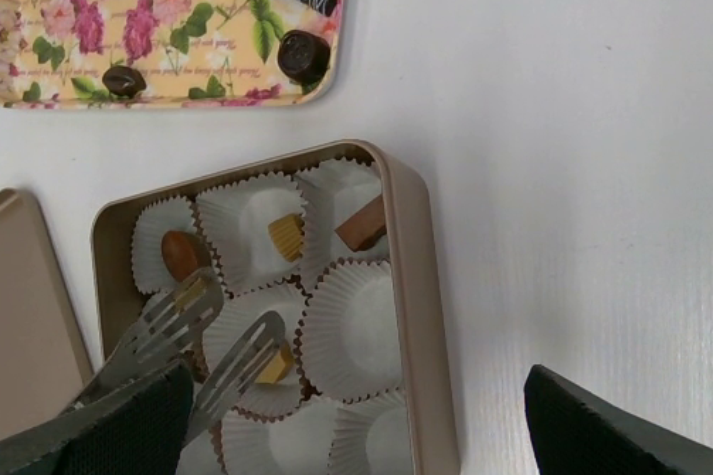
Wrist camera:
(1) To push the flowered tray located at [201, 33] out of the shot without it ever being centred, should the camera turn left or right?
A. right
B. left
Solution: A.
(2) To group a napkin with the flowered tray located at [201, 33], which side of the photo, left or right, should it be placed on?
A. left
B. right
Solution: A.
